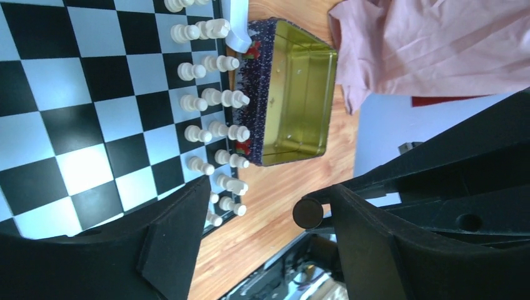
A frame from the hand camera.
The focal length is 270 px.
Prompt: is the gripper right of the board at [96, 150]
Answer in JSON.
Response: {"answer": true}

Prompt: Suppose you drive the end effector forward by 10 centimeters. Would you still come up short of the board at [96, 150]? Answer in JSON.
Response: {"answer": false}

